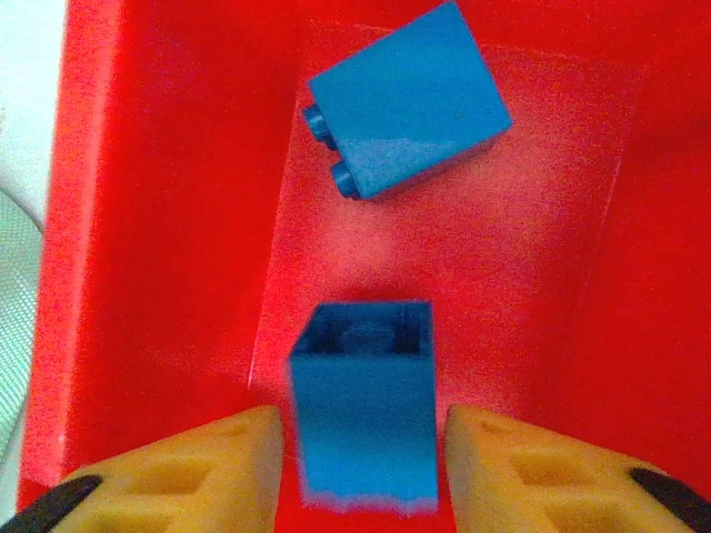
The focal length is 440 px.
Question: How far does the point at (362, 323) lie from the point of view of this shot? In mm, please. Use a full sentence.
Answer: The point at (362, 323) lies at roughly 115 millimetres from the camera.

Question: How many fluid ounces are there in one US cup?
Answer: There are eight US fluid ounces in one US cup.

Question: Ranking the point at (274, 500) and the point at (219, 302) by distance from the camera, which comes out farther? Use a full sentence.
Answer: Of the pair the point at (274, 500) and the point at (219, 302), the one farther out is the point at (219, 302).

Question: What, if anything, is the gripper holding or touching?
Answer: A blue toy brick, between its fingers.

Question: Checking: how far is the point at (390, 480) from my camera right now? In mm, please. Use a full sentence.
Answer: Looking through the camera, the point at (390, 480) is about 99 millimetres away.

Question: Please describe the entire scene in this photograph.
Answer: The photograph looks down into a red container in which two blue toy bricks are visible. One brick lies on the bottom near the top of the view, while the other, which is blurred, is between two yellow gripper fingers. A pale surface and part of a light, textured object are visible outside the container on the left.

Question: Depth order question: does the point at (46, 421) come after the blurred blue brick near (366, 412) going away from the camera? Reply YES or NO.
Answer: NO

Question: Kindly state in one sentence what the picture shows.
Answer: The picture shows a yellow-fingered gripper with a blue toy brick between its fingers above a red container, where another blue brick lies.

